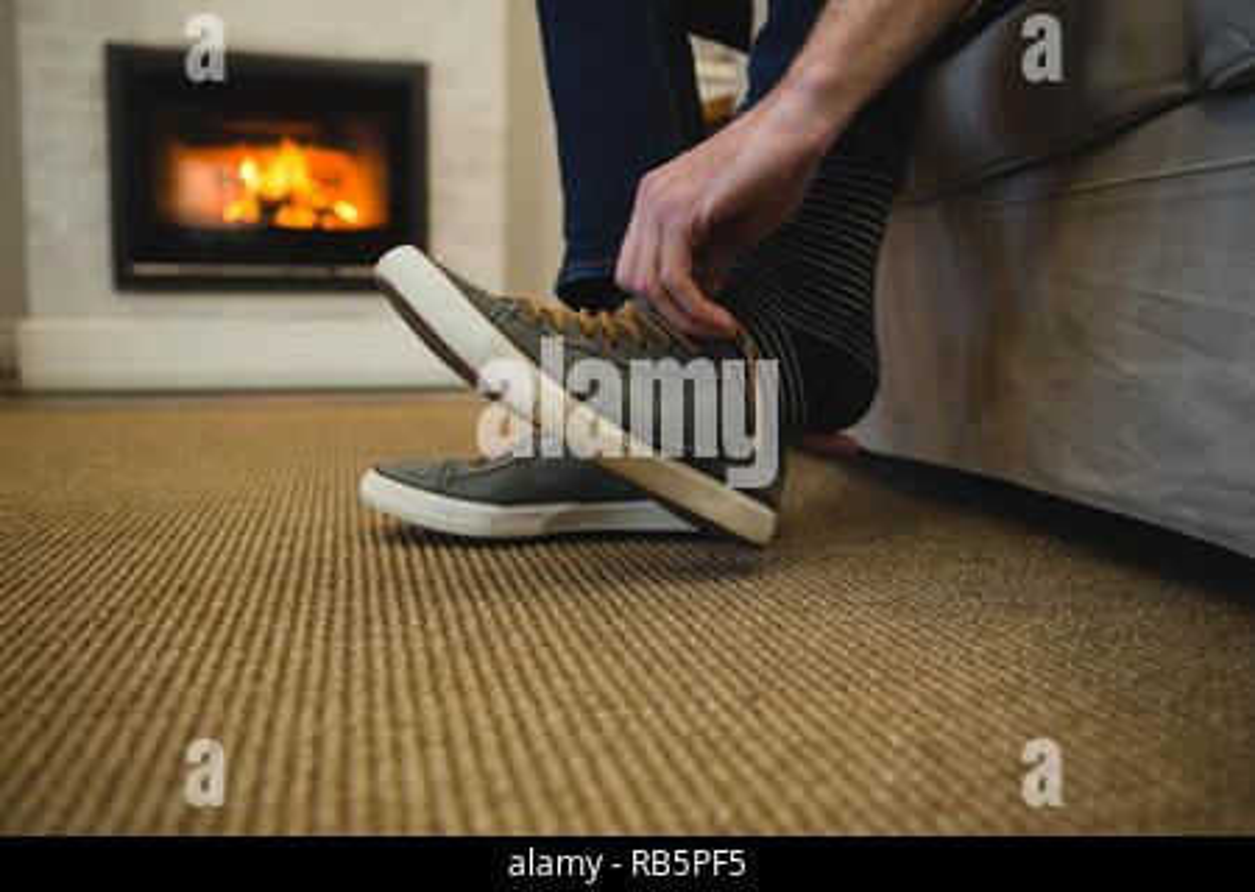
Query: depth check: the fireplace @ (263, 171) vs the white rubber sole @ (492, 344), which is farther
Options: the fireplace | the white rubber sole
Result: the fireplace
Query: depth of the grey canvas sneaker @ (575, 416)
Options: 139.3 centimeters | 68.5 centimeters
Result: 68.5 centimeters
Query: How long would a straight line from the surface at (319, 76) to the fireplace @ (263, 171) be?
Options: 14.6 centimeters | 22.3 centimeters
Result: 22.3 centimeters
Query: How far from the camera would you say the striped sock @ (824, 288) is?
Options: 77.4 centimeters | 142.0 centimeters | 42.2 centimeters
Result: 77.4 centimeters
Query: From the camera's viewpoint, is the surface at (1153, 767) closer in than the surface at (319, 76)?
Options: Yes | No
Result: Yes
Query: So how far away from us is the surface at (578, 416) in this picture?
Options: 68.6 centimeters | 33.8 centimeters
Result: 68.6 centimeters
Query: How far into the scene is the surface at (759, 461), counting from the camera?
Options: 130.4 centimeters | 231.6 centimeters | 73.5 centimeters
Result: 73.5 centimeters
